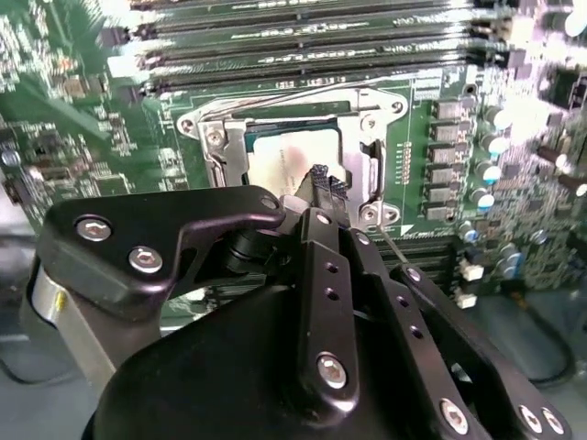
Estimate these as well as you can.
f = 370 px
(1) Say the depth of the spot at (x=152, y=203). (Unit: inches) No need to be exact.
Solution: 3 in
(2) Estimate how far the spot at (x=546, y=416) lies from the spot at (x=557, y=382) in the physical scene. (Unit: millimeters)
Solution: 114 mm
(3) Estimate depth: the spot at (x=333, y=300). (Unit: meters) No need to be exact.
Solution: 0.08 m
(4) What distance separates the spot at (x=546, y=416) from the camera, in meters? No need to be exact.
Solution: 0.08 m
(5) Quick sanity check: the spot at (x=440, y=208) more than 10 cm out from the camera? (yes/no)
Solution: yes
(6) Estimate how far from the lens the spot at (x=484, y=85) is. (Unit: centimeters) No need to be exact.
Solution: 16 cm
